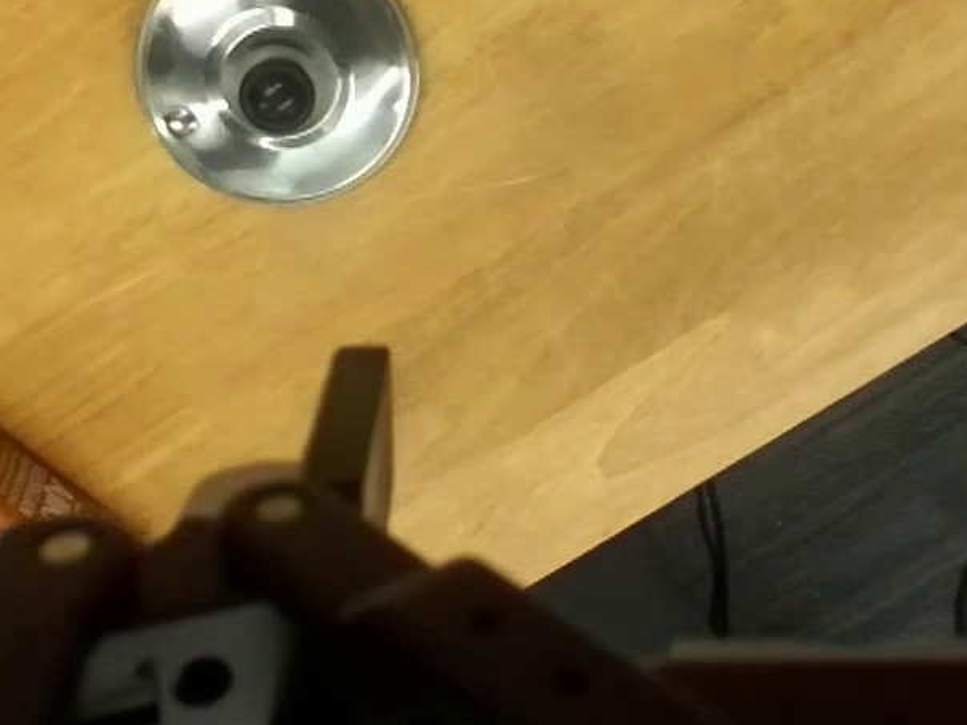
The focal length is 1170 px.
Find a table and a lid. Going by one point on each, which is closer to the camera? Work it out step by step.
Table: at (596, 221), depth ≈ 45.6 cm
Lid: at (292, 32), depth ≈ 39.1 cm
Compare the depths: 39.1 < 45.6
Closer: lid
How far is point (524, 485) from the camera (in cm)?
50.4
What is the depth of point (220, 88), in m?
0.40
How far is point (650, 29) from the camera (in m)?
0.43
